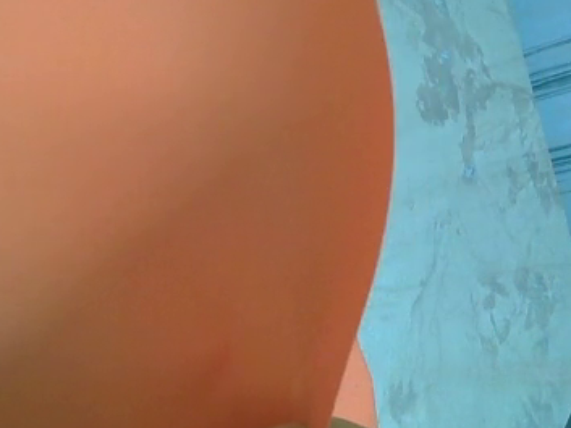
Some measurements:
nearer item, point 474,367 vs point 542,318	point 474,367
Euclidean distance point 398,110 to point 439,373 (centimeters)	13
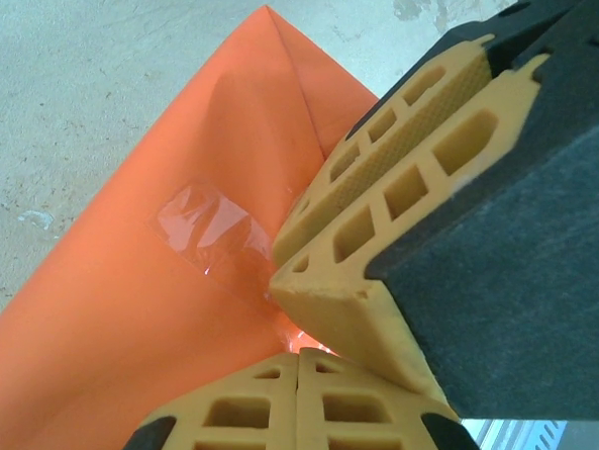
nearer item, point 159,61 vs point 306,164	point 306,164
Euclidean distance point 159,61 to point 322,69 (centimeters)	18
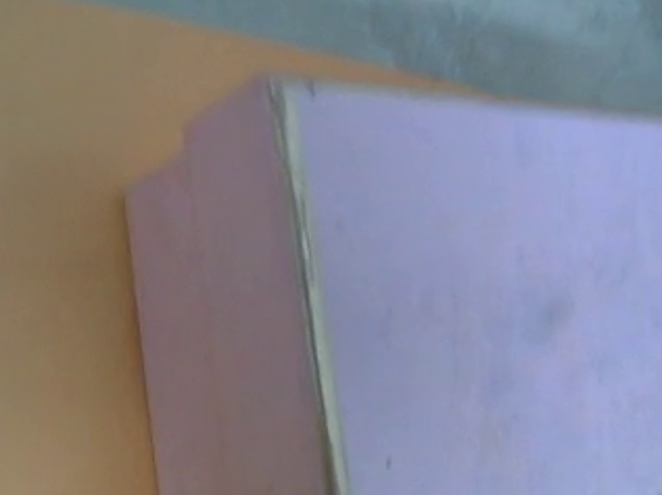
nearer item, point 193,226 vs point 268,103	point 268,103
Euclidean distance point 193,226 to point 514,211 (centimeters)	6
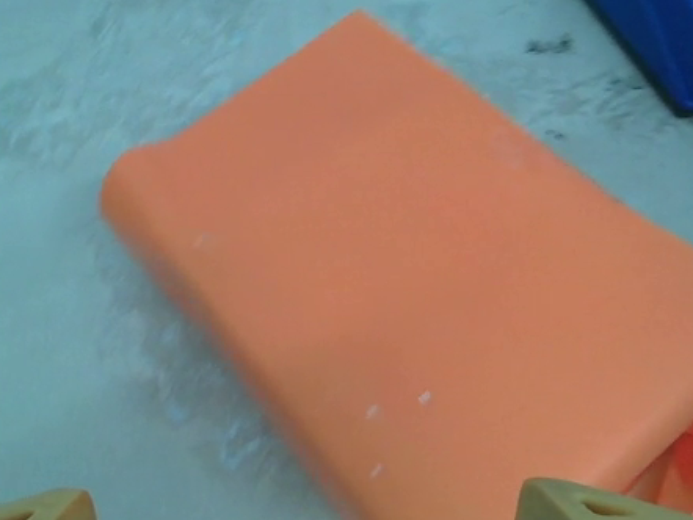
nearer item, point 264,370 vs point 3,251	point 264,370
Euclidean distance point 538,207 to point 424,16 (centimeters)	22
